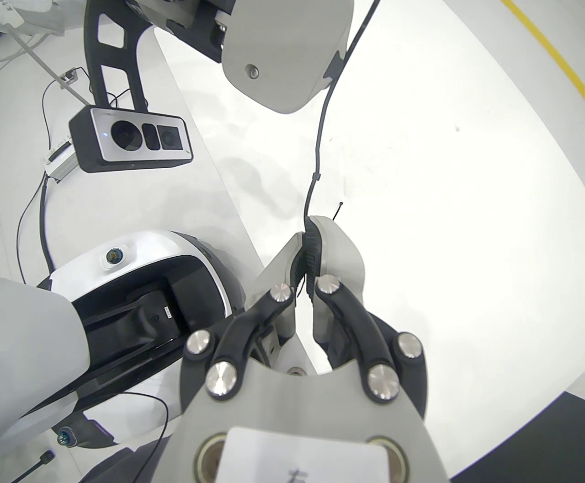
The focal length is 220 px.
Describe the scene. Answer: A grey gripper with black linkages points out over a white surface, with a thin black cable at its fingertips. To the left are a white and black robot body and a camera module on a black bracket. Part of another grey robot arm shows at the top.
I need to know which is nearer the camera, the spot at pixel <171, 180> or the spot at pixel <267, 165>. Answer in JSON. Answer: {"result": "spot at pixel <267, 165>"}
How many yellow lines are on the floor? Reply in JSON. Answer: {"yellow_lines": 1}
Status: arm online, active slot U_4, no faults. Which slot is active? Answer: Slot U_4.
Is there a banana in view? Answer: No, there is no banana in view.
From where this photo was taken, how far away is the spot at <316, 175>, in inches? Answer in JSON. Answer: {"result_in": 14.1}
